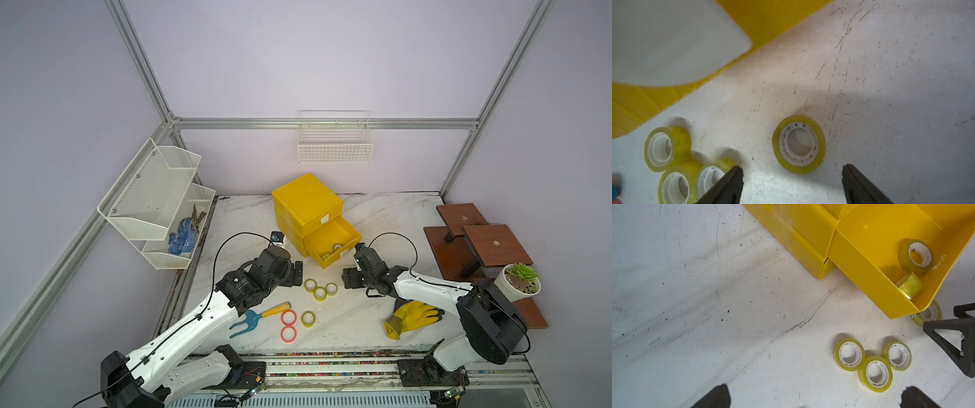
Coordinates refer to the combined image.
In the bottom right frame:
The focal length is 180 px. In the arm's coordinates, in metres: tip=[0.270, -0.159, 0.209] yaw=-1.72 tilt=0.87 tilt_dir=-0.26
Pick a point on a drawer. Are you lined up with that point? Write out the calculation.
Drawer: at (868, 276)
Spot straight below the gripper: (801, 381)
Gap right in the image ≈ 0.067 m
Gap up in the image ≈ 0.107 m
Image right, in the arm's axes = (cos(yaw), sin(yaw)) = (cos(-1.72), sin(-1.72)) = (-0.149, -0.989)
Image up, in the arm's axes = (-sin(yaw), cos(yaw)) = (0.989, -0.149)
Move = gap right × image right + gap up × image up = 0.067 × (-0.149, -0.989) + 0.107 × (0.989, -0.149) = (0.096, -0.082) m
New position = tip + move = (0.270, -0.159) + (0.096, -0.082) = (0.366, -0.241) m
Distance to move = √(0.096² + (-0.082)²) = 0.126 m
Lined up (within 0.02 m)? 0.126 ≥ 0.02, so no
